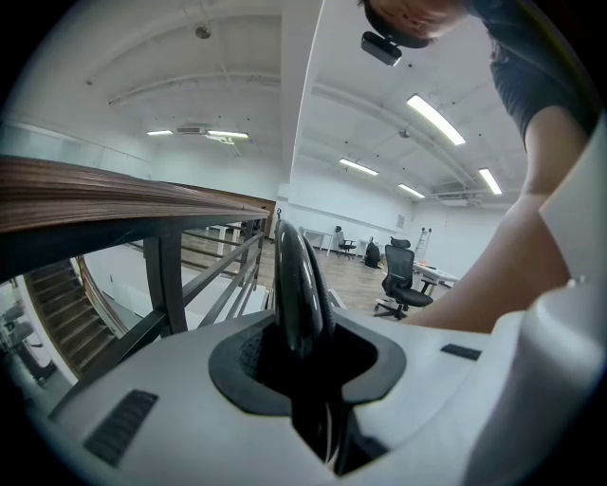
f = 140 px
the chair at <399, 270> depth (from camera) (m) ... 1.8
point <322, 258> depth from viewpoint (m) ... 4.3
